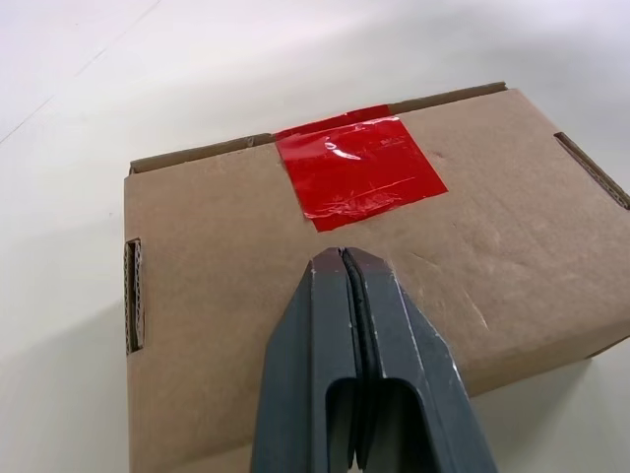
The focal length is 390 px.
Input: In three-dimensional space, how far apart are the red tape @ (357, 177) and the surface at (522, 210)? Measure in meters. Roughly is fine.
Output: About 0.05 meters.
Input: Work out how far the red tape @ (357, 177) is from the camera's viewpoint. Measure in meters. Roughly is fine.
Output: About 0.12 meters.
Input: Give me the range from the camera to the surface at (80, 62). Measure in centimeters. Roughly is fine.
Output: About 31 centimeters.
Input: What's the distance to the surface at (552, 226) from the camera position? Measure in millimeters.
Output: About 108 millimeters.
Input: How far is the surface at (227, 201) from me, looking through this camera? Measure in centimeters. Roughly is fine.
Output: About 12 centimeters.
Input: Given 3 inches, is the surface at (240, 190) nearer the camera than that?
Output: No.
